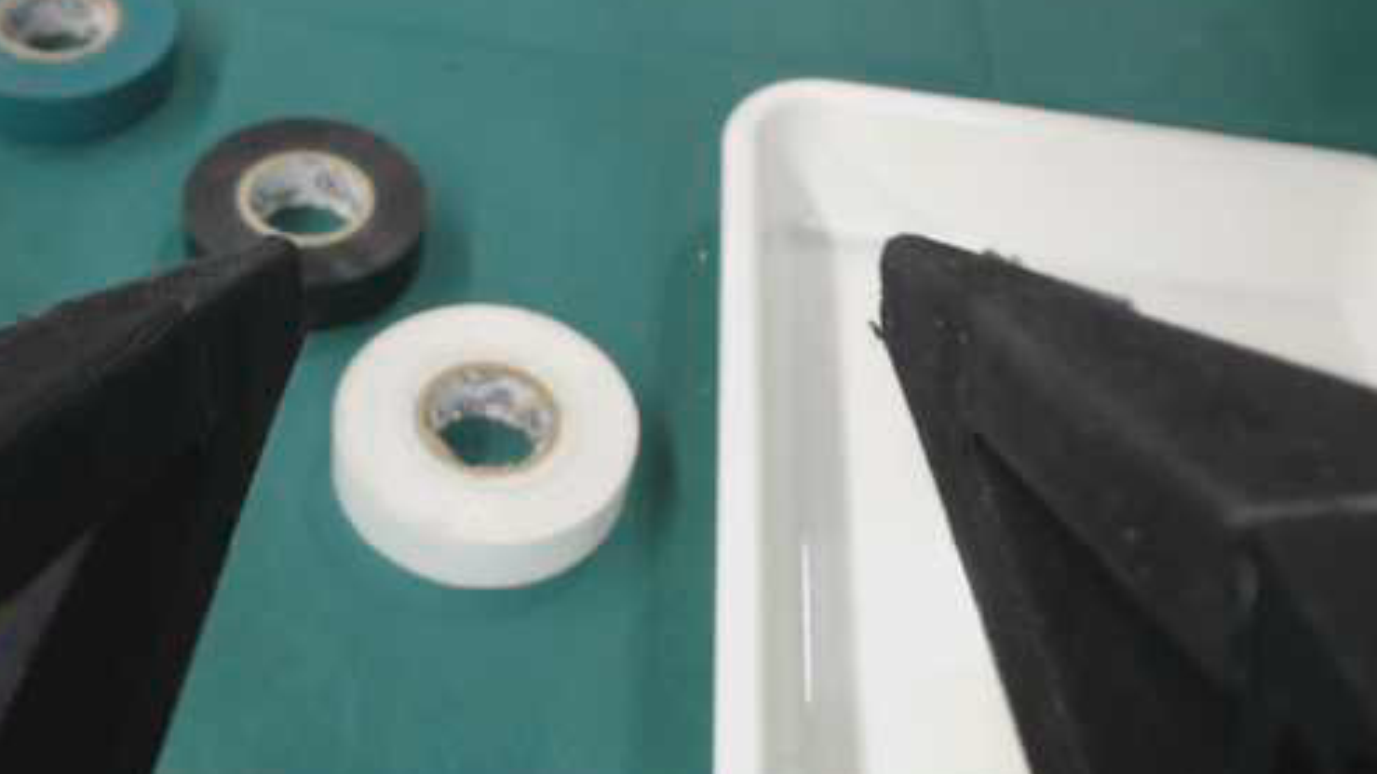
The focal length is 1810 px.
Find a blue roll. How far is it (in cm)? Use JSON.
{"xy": [57, 40], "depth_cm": 54.5}
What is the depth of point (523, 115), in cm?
56.3
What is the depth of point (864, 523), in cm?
46.6
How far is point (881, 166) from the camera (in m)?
0.535
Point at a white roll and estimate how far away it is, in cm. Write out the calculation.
Position in the image: (459, 523)
Edges: (333, 445), (635, 445)
Span in pixels = 635 - 333 = 302 px
Real span ≈ 7.4 cm
Distance from the camera = focal length · real span / span in pixels = 1810 · 7.4 / 302 = 44.4 cm
